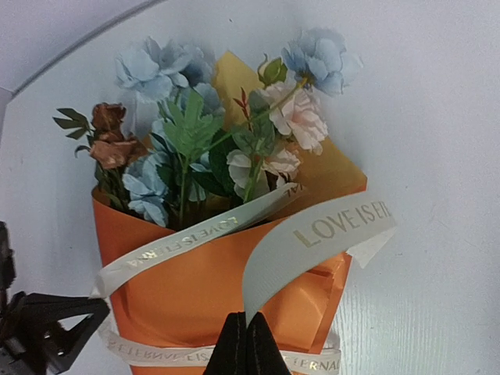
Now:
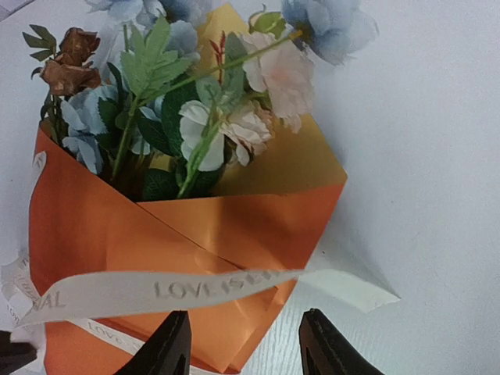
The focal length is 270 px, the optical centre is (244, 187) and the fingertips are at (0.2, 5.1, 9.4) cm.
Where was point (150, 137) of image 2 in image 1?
[208, 186]
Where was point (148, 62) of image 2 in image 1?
[189, 127]
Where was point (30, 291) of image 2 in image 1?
[121, 346]
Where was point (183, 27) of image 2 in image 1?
[205, 90]
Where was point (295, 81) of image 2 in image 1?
[311, 120]
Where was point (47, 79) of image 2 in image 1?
[97, 157]
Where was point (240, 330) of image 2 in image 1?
[312, 317]
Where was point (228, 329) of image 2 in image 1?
[305, 317]
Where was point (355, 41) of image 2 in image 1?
[347, 76]
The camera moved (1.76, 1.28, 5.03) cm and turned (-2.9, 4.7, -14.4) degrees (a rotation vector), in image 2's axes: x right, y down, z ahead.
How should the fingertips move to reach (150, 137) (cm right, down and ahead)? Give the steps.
Match in image 1: (208, 186)
Lens distortion: too large to triangulate
Depth ≈ 17.4 cm
Right of the camera ≈ -6.4 cm
Down from the camera ≈ -3.5 cm
Offset = (right, down, depth) - fingertips = (-6.4, -3.5, 17.4) - (0.2, 5.1, 9.4) = (-6.6, -8.6, 8.0) cm
Between the fingers? no
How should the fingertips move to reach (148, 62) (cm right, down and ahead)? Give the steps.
Match in image 1: (189, 127)
Lens distortion: too large to triangulate
Depth ≈ 16.2 cm
Right of the camera ≈ -6.5 cm
Down from the camera ≈ -8.6 cm
Offset = (right, down, depth) - fingertips = (-6.5, -8.6, 16.2) - (0.2, 5.1, 9.4) = (-6.7, -13.7, 6.8) cm
Between the fingers? no
